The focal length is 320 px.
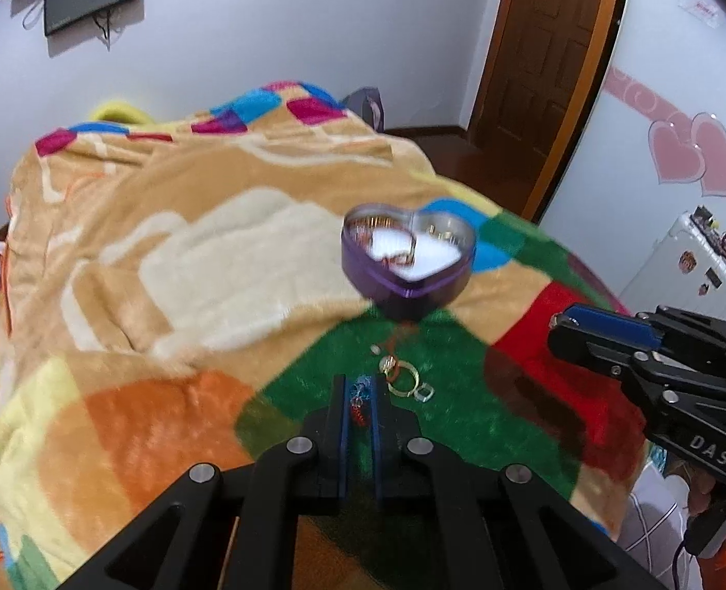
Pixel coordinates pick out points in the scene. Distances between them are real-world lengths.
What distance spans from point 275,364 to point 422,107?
1988 millimetres

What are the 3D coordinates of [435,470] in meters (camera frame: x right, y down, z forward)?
(0.018, 0.042, 0.067)

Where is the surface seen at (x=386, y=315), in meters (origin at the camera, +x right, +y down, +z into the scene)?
(0.015, 0.013, 0.205)

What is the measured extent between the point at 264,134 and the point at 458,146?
1682mm

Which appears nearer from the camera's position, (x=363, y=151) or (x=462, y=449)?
(x=462, y=449)

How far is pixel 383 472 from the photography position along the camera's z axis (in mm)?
71

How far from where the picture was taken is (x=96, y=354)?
0.133m

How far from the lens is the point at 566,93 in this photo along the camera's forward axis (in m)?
1.182

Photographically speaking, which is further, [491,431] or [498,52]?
[498,52]

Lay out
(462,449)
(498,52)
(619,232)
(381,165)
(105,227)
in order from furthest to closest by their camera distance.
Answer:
(498,52), (619,232), (381,165), (105,227), (462,449)

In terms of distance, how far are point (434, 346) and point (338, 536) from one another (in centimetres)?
12.3

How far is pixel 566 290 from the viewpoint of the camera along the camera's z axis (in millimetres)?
237

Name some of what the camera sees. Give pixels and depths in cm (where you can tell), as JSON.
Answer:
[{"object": "gold ring", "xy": [402, 379]}, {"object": "small square-looking charm", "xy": [424, 394], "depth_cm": 17.0}]

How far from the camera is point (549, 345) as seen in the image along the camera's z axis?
13.1cm

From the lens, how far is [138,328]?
180mm

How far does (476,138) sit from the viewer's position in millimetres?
1888

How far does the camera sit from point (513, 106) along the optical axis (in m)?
1.526

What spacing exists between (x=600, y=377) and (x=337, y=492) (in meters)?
0.214
